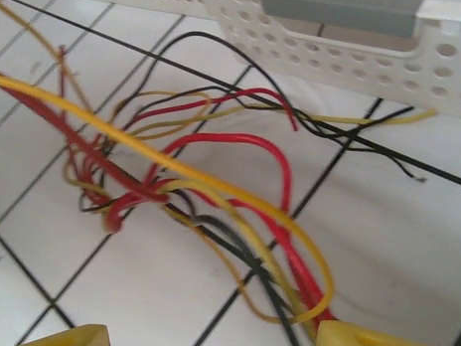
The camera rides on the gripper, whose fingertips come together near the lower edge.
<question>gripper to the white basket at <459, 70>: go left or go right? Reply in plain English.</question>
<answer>Right, no doubt.</answer>
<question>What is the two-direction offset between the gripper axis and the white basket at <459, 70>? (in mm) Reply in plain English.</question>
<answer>The gripper should go 121mm to the right and 44mm up.</answer>
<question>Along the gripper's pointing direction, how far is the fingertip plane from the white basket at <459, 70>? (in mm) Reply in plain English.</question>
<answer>Still 129mm.</answer>
